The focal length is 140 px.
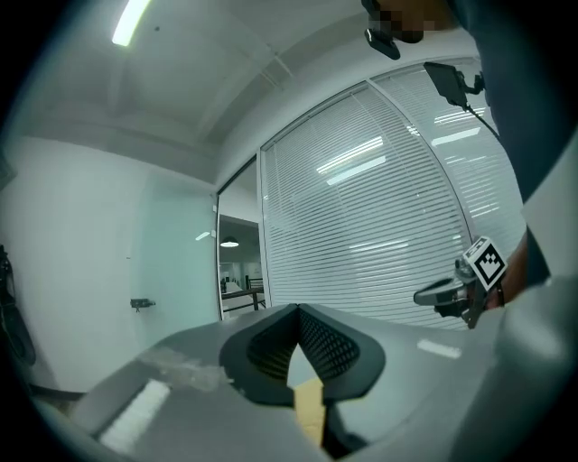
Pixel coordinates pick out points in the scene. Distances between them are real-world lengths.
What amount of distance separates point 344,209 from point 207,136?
241.0 cm

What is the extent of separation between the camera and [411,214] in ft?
1.554

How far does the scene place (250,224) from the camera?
232.0 cm

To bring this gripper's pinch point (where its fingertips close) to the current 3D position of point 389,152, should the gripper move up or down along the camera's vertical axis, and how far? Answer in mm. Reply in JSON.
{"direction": "up", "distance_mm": 458}

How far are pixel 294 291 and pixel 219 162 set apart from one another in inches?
81.86

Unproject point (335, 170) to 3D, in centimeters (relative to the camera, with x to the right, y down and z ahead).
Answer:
(24.5, -35.8, 72.1)

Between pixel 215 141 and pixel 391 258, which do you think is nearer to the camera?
pixel 391 258

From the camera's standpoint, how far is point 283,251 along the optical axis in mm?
856

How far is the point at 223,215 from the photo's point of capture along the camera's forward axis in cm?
185.4

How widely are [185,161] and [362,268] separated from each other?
2.303m

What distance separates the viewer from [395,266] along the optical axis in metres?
0.495

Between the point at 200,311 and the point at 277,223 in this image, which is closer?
the point at 277,223

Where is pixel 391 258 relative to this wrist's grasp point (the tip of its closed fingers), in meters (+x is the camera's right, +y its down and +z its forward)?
(0.420, 0.061, 0.400)

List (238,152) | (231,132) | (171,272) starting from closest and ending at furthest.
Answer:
(171,272)
(238,152)
(231,132)

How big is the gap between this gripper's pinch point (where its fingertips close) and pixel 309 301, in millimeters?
689

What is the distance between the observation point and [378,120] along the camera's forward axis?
568 mm

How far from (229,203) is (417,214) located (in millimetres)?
2170

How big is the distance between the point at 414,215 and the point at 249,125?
6.136 ft

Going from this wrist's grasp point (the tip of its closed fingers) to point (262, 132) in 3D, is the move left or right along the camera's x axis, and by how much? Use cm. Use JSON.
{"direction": "left", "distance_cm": 31.2}

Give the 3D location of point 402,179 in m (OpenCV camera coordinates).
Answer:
(0.505, -0.246, 0.504)

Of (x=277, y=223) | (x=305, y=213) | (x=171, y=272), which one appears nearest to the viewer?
(x=305, y=213)

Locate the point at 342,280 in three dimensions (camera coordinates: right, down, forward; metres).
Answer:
(0.245, 0.236, 0.625)

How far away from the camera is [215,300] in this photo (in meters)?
1.311

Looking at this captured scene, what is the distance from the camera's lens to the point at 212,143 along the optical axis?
1878 mm

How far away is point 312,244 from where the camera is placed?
29.47 inches

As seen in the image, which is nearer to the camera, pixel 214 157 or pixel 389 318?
pixel 389 318

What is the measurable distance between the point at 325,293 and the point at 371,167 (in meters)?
0.696
